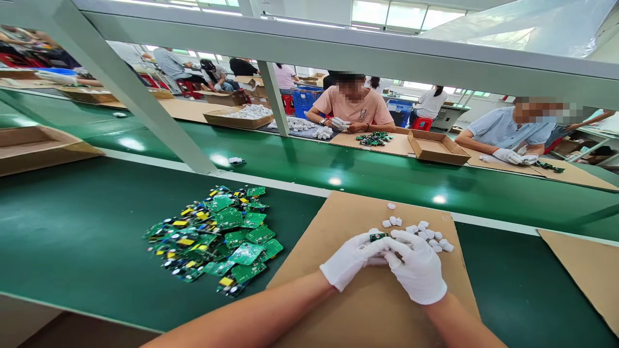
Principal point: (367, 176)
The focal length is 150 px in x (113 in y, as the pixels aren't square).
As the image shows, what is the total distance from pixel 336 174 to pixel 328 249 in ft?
2.249

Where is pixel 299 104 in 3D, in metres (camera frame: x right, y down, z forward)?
(-1.352, -1.910, 3.012)

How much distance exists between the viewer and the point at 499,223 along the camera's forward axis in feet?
1.507

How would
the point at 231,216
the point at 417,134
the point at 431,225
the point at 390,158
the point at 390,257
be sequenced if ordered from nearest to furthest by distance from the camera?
the point at 390,257 < the point at 231,216 < the point at 431,225 < the point at 390,158 < the point at 417,134

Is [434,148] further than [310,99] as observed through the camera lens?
No

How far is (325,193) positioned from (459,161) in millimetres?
699

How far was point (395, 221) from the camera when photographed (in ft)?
1.306

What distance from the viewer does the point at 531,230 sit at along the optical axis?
453 mm

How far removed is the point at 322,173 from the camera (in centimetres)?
100.0

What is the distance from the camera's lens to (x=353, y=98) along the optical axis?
89.0cm

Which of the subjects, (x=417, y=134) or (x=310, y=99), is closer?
(x=417, y=134)

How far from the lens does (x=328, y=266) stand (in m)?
0.240

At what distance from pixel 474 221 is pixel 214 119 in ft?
4.495

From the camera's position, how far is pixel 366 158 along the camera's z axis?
0.829m

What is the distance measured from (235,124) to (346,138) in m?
0.625

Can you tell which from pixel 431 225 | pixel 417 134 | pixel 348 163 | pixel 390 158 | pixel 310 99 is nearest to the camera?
pixel 431 225

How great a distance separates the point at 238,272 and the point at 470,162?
3.406 ft

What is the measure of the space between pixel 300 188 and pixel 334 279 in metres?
0.337

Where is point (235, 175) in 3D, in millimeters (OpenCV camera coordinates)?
(-447, -2, 508)

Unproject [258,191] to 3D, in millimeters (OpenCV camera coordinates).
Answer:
(-322, 61, 444)

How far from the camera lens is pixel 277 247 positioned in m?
0.316

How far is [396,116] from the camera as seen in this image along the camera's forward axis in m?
2.728

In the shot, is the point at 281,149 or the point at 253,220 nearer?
the point at 253,220
